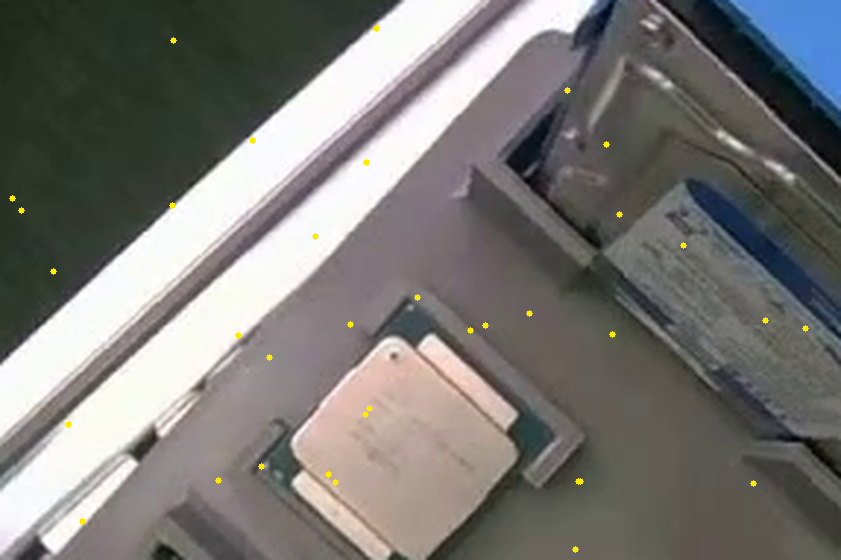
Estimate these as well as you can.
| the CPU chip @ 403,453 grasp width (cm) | 4.4 |
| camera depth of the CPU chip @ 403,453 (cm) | 26.9 |
